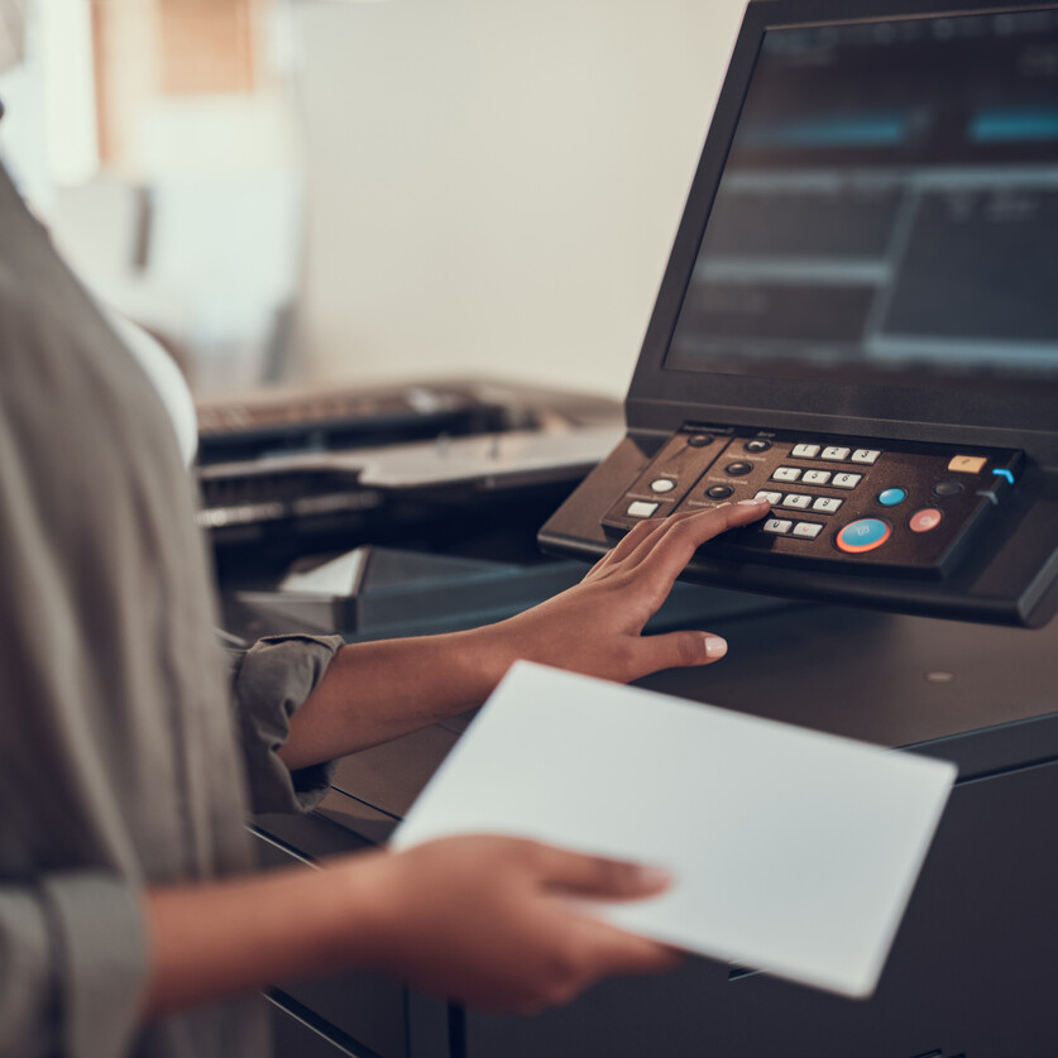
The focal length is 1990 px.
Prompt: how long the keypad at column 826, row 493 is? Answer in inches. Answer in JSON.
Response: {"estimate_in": 9.2}

